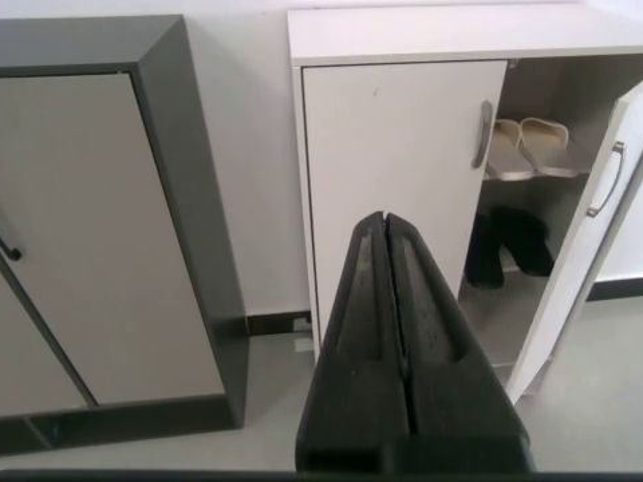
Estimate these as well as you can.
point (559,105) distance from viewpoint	0.797 m.
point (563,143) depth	0.709 m.
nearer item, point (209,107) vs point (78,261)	Point (78,261).
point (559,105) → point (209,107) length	0.631 m.
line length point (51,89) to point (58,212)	0.162 m.
